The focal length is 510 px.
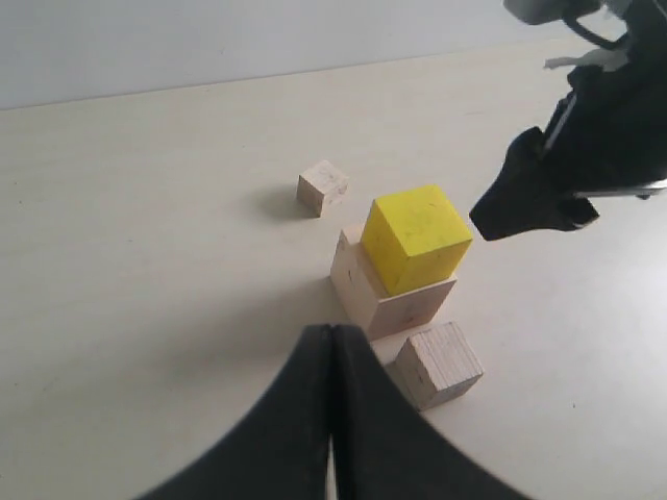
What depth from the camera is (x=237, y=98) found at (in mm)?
679

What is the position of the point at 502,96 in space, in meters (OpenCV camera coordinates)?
(0.255, -0.195, 0.768)

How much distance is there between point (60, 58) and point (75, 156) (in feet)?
0.373

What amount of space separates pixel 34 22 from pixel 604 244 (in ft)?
2.218

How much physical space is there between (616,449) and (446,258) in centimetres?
23.5

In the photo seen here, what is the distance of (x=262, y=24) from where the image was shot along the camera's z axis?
65.3 centimetres

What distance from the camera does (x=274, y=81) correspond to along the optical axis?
0.713 metres

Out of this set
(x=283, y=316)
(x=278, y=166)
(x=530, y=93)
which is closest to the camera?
(x=283, y=316)

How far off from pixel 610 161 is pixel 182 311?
36.6 cm

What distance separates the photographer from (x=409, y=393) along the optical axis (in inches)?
18.01

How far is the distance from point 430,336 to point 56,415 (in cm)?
30.6

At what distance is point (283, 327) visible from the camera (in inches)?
18.91

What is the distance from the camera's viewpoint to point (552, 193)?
0.311 meters

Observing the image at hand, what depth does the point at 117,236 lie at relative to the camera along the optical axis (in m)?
0.517

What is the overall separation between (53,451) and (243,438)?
0.400m

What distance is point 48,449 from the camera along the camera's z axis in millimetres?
391

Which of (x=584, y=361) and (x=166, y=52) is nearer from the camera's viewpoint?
(x=584, y=361)

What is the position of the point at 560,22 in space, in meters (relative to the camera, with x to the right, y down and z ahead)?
(0.386, -0.346, 0.876)

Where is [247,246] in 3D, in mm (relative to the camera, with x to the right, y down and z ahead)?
(-88, 20, 533)

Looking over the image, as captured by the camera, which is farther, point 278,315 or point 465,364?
point 278,315

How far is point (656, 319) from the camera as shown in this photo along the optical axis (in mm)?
549

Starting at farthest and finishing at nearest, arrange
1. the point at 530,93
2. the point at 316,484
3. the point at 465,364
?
the point at 530,93
the point at 465,364
the point at 316,484

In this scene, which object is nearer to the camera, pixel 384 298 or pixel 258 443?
pixel 258 443
